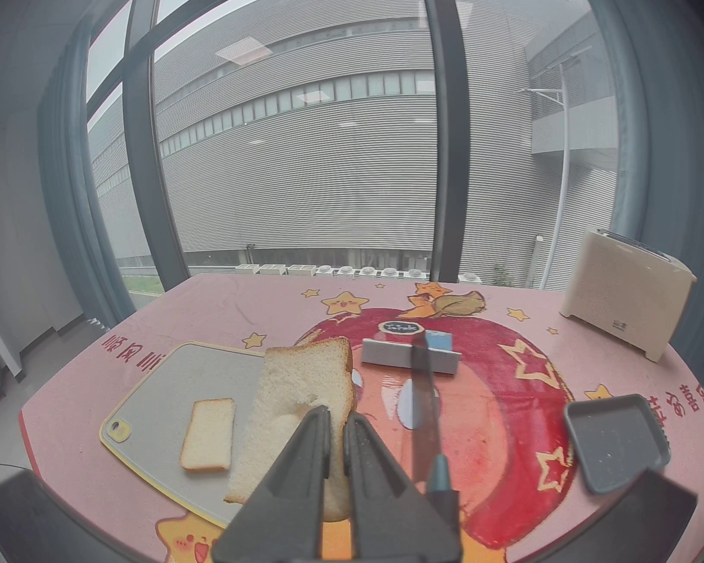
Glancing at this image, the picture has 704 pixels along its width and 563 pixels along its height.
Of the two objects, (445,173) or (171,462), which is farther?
(445,173)

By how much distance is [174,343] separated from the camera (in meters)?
0.30

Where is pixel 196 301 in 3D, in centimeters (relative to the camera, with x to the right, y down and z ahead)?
(-34.7, 4.2, 43.6)

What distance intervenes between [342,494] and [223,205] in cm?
121.5

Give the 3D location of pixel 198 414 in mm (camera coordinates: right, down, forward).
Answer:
(-156, 134, 175)

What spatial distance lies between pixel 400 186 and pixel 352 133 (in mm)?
264

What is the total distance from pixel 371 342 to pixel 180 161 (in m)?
1.35

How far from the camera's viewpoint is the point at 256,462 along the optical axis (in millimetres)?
70

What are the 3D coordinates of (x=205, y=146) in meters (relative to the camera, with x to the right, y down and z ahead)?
(-0.689, -0.667, 0.866)

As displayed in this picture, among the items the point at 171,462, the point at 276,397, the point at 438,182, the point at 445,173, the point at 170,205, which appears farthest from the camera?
the point at 170,205

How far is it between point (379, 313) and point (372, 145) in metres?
0.67

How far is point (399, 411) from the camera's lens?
20.3cm

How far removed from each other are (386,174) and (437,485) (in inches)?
34.03

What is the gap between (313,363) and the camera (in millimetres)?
102

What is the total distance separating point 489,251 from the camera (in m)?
0.78

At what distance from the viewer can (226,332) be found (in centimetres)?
33.3

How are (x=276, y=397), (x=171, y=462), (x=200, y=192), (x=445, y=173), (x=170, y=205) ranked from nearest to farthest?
(x=276, y=397) < (x=171, y=462) < (x=445, y=173) < (x=200, y=192) < (x=170, y=205)

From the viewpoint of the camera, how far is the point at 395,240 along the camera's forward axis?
2.896 ft

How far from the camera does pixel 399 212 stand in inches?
32.89

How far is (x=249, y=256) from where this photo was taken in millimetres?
1086

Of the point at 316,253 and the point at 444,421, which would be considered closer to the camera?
the point at 444,421

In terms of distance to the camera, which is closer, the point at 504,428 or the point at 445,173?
the point at 504,428

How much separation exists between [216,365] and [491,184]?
0.91 meters
